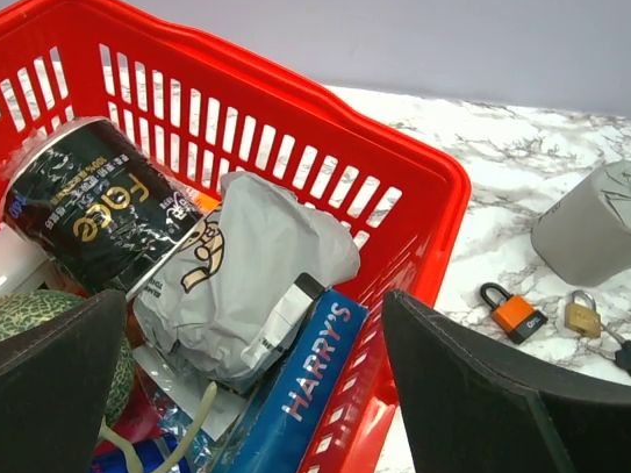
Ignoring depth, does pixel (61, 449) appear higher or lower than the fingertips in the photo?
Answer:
lower
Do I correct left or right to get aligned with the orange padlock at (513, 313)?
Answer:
right
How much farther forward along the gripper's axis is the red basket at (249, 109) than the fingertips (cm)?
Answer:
~19 cm
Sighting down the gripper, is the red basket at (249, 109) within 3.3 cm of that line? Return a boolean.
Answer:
false
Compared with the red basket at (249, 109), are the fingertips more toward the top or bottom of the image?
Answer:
bottom
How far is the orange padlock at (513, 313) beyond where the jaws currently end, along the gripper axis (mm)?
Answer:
~176 mm
